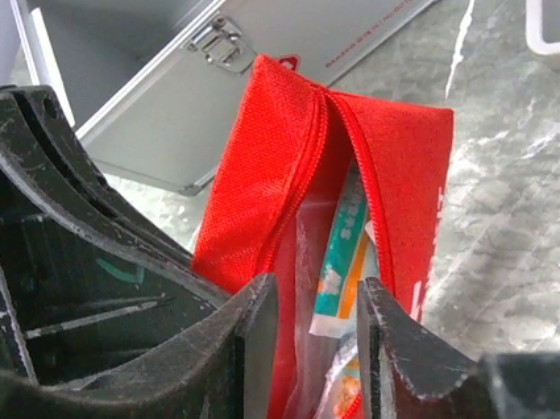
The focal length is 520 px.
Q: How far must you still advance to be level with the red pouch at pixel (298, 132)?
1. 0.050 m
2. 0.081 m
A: 1
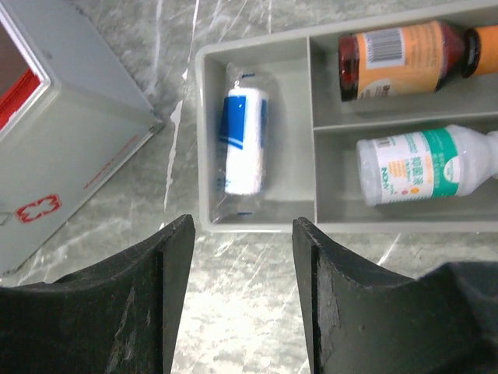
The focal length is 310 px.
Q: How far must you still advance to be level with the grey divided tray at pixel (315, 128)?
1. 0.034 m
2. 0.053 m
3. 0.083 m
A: 3
